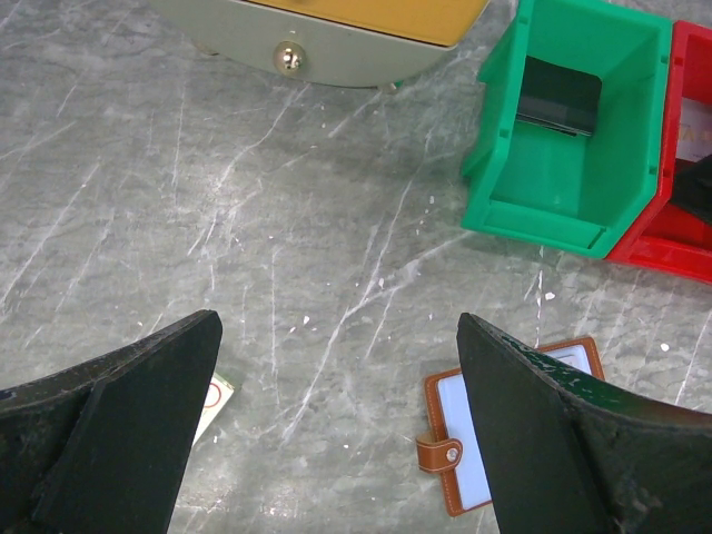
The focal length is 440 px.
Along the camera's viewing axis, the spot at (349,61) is twelve inches out.
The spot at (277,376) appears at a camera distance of thirteen inches.
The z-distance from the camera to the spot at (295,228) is fourteen inches.
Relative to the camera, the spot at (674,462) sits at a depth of two inches.
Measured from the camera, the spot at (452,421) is thirteen inches away.
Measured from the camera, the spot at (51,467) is three inches away.
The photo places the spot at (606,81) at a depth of fifteen inches.
